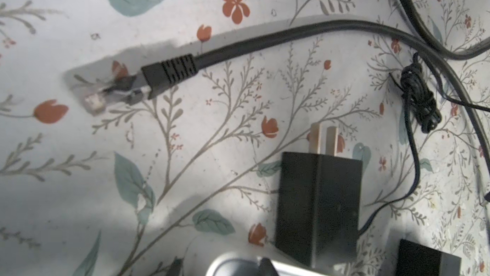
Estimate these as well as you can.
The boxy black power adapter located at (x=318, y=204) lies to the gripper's right.
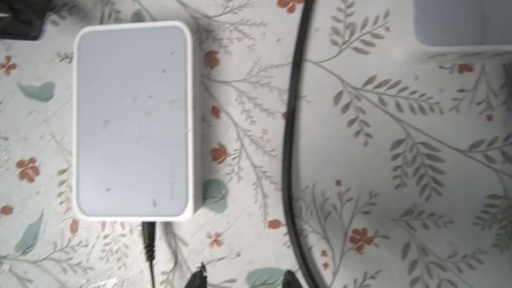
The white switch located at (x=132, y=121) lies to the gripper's left.
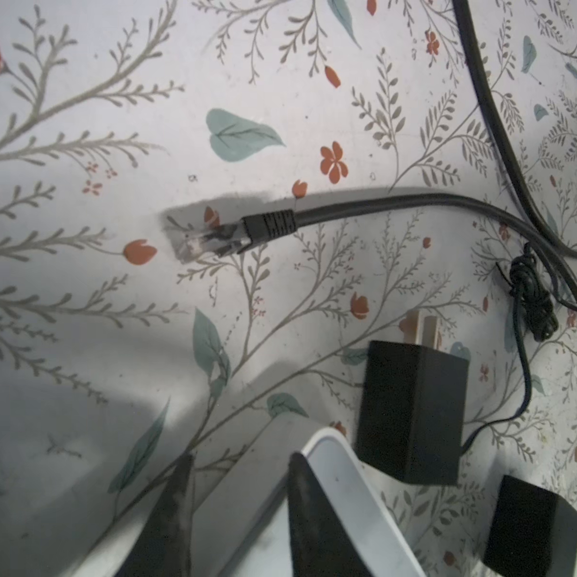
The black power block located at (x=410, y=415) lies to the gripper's right.
